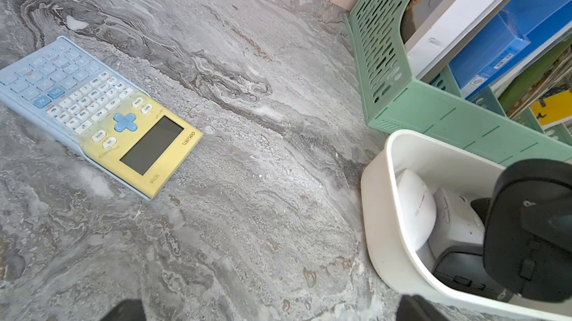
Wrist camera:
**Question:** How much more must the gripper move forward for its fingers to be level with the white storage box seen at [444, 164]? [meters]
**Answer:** 0.240

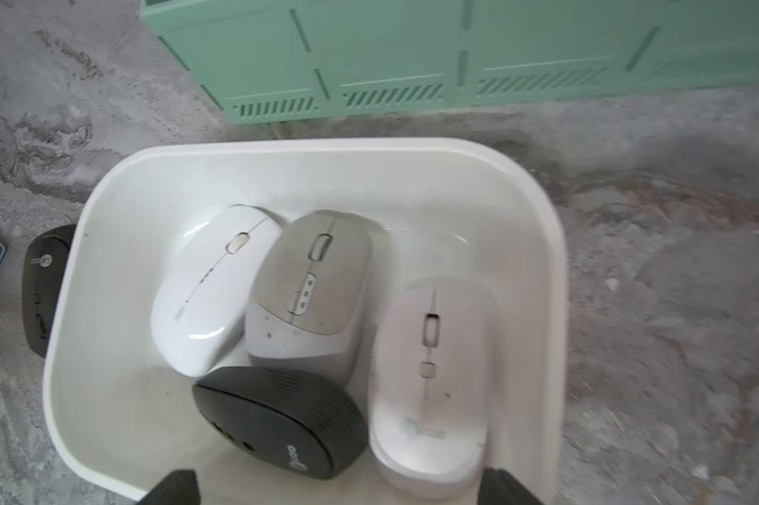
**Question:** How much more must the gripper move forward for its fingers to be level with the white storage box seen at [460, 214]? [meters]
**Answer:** 0.120

